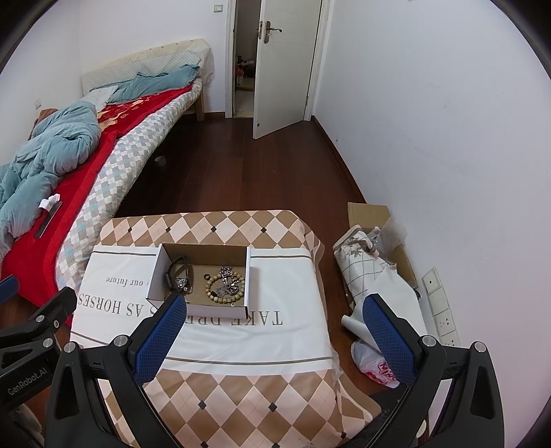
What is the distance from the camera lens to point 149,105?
105.4cm

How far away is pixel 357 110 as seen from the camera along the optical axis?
1165mm

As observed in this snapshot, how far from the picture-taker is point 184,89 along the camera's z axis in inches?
50.47

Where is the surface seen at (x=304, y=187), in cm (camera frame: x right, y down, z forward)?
(20.4, -30.3, 136.3)

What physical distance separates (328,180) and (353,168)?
0.203m

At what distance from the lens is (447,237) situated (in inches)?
22.79

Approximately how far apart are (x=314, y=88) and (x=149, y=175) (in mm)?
1801

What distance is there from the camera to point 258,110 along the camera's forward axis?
153.2 centimetres

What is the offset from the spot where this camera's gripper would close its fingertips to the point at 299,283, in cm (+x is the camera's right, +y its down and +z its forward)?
(5.2, 6.6, 30.5)

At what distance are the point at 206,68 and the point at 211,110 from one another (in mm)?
522

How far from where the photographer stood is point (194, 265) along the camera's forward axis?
17.08 inches

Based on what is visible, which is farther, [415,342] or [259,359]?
[259,359]

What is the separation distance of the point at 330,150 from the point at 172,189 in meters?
1.320

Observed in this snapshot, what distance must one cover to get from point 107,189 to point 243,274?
588mm

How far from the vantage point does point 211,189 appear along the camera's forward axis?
1273 millimetres

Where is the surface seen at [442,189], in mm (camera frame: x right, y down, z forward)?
(625, -167, 594)

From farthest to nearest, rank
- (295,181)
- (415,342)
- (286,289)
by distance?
(295,181) > (286,289) > (415,342)

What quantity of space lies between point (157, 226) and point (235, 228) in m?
0.210

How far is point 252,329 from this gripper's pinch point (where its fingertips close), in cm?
27.7

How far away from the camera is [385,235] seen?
87.7cm

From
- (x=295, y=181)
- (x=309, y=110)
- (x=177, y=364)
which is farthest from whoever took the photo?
(x=309, y=110)

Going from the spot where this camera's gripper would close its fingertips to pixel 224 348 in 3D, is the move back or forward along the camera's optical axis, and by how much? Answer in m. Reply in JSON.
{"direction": "forward", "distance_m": 0.207}

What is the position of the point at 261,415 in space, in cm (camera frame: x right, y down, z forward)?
(-2.0, 30.7, 26.2)

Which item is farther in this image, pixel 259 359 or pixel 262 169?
pixel 262 169

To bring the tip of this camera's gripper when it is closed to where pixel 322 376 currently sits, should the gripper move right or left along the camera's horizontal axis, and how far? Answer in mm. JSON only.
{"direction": "right", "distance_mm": 85}

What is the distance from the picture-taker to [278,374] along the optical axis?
0.315m

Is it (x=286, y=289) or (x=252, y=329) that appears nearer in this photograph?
(x=252, y=329)
